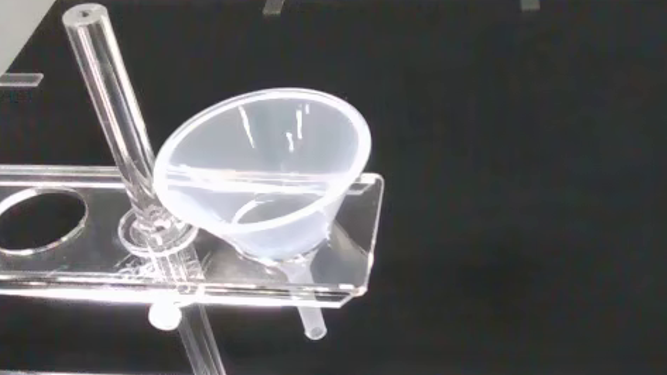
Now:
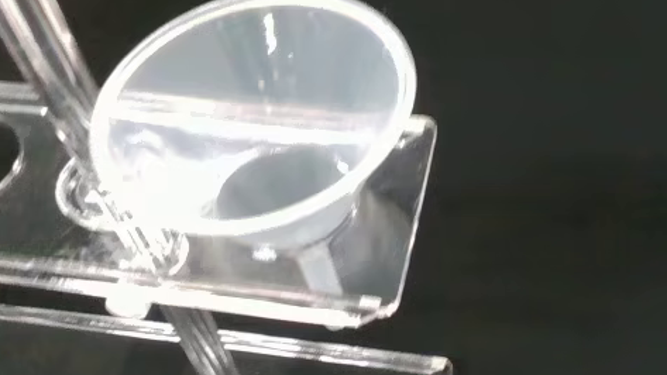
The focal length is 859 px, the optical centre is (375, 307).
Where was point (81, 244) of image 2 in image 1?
[138, 264]
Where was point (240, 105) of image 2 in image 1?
[247, 170]
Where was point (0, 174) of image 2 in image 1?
[70, 227]
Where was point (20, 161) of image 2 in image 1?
[86, 217]
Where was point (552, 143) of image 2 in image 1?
[473, 229]
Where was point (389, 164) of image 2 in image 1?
[350, 206]
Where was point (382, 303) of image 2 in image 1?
[355, 287]
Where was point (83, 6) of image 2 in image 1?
[84, 141]
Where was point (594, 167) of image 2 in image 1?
[507, 246]
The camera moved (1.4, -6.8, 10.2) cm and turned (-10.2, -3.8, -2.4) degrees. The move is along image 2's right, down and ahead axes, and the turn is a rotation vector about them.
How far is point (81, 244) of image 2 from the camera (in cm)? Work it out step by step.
Same point in image 1: (138, 264)
Lens distortion: small
Corrected for the turn = (138, 264) rotated by (10.2, 3.8, 2.4) degrees = (198, 101)
Shift in y = 101 − 244 = -143 px
Pixels from centre = 101 − 307 = -206 px
Depth = (focal length × move down − pixels from centre × move ahead) ÷ shift = (859 × (-6.8) − (-206) × 10.2) ÷ (-143) = (-5841.2 − (-2101.2)) ÷ (-143) = -3740 ÷ (-143) = 26.2 cm
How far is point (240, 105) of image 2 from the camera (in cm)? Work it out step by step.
Same point in image 1: (247, 170)
Lens distortion: small
Corrected for the turn = (247, 170) rotated by (10.2, 3.8, 2.4) degrees = (310, 4)
Shift in y = 4 − 105 = -101 px
Pixels from centre = 4 − 307 = -303 px
Depth = (focal length × move down − pixels from centre × move ahead) ÷ shift = (859 × (-6.8) − (-303) × 10.2) ÷ (-101) = (-5841.2 − (-3090.6)) ÷ (-101) = -2750.6 ÷ (-101) = 27.2 cm
